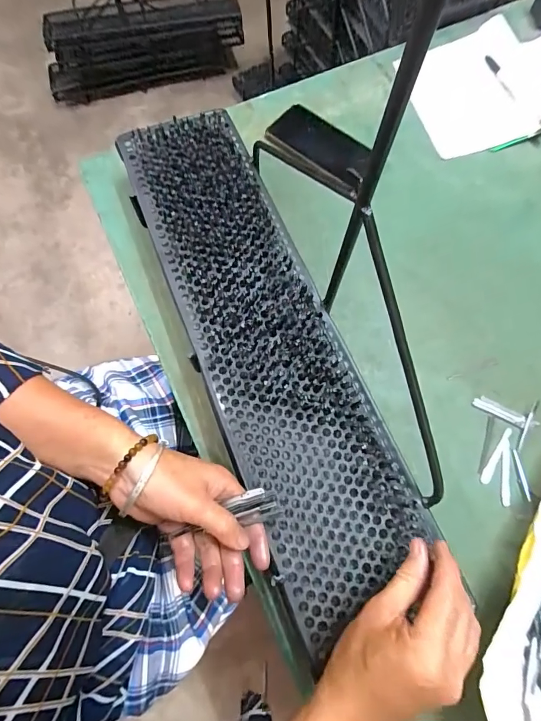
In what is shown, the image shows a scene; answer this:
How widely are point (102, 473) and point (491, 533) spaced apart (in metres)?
0.378

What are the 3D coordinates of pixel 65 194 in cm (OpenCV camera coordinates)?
(-65.9, -53.6, 126.3)

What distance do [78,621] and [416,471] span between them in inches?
13.18

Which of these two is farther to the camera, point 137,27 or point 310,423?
point 137,27

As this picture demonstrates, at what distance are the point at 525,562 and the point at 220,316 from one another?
1.218ft

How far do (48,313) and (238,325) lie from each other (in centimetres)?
97.5

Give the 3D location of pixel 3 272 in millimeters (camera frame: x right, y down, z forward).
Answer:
(-816, -269, 1200)

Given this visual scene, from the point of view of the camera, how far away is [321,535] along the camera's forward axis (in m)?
0.347

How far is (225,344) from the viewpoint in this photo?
40.1cm

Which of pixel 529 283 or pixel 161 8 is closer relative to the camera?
pixel 529 283

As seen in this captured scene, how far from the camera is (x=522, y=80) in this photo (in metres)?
0.591

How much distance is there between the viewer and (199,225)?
0.428 meters

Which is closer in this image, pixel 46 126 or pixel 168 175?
pixel 168 175

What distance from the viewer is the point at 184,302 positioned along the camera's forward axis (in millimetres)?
421

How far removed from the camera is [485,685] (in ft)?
1.029

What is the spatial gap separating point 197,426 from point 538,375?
0.398m

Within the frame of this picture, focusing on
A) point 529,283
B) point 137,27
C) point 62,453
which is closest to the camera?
point 62,453

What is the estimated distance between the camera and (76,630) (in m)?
0.269

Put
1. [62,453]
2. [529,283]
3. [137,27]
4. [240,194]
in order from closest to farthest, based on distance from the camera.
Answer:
1. [62,453]
2. [240,194]
3. [529,283]
4. [137,27]

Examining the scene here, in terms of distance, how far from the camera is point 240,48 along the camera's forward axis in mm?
1387

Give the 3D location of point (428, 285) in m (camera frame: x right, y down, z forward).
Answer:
(0.195, -0.092, 0.483)

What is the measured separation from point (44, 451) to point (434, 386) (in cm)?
39.7

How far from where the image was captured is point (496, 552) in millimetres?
391
